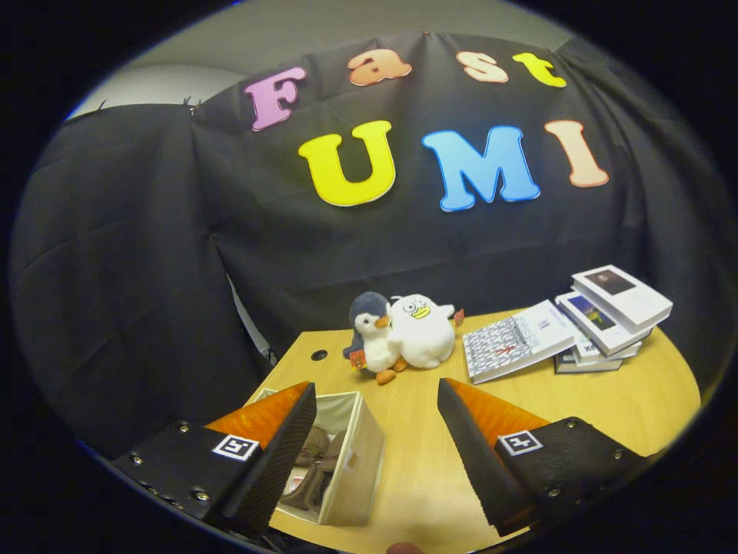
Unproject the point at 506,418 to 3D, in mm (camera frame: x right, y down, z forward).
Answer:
(63, 74, 85)

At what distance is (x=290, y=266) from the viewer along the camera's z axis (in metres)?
0.95

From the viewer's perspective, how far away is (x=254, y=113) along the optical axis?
2.447 ft

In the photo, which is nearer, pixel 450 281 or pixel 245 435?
pixel 245 435

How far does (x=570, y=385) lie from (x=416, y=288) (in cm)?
62.1

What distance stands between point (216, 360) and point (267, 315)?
0.34m

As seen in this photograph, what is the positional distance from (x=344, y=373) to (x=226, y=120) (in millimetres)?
1241

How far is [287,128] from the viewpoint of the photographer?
0.76 meters

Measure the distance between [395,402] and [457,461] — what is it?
217 millimetres

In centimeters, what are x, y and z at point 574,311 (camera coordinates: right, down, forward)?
(47.9, 8.6, 44.0)

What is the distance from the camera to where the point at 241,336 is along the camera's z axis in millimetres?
1016

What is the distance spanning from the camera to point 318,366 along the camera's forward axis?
0.69 meters

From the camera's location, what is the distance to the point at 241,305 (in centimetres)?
109.7

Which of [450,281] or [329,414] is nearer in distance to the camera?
[329,414]

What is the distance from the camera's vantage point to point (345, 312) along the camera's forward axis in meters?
0.97

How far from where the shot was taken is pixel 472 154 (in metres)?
0.68

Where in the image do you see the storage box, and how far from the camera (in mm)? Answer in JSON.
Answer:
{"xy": [344, 469], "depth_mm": 218}

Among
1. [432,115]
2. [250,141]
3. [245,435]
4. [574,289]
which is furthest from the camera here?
[250,141]
